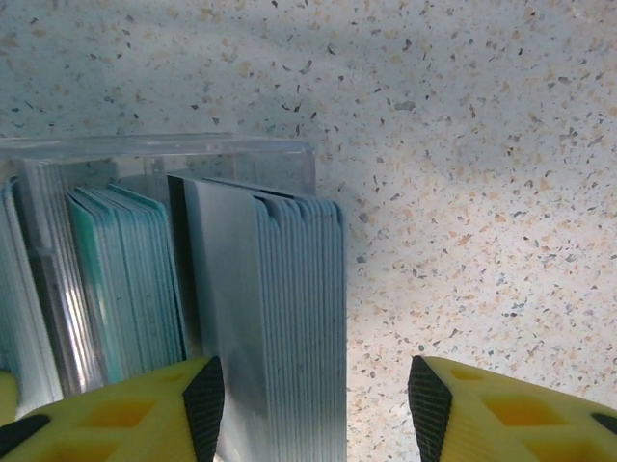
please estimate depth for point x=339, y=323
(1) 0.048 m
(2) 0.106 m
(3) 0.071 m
(3)
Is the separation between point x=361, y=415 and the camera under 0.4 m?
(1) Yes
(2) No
(1)
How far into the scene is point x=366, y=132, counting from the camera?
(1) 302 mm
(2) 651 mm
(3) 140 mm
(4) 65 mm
(3)
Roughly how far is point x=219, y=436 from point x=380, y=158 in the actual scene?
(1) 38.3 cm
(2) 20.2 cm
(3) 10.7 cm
(3)
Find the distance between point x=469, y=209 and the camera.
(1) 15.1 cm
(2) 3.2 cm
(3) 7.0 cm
(1)
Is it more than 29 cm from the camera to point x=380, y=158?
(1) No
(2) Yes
(1)
